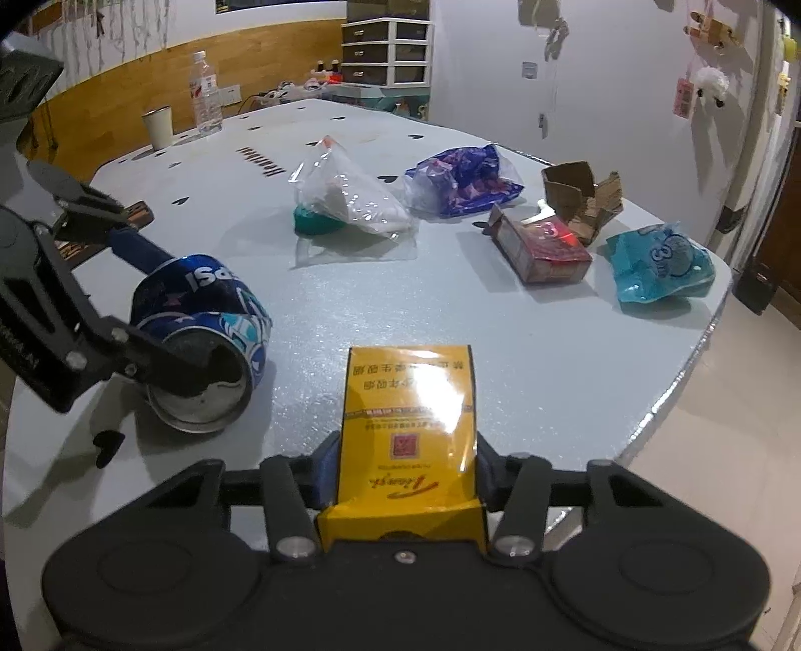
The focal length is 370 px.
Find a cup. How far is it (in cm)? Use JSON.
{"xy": [159, 128], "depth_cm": 62.3}
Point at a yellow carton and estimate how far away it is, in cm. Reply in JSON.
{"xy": [408, 416], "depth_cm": 12.5}
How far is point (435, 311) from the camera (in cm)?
23.8
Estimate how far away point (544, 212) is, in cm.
29.0
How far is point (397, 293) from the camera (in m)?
0.251
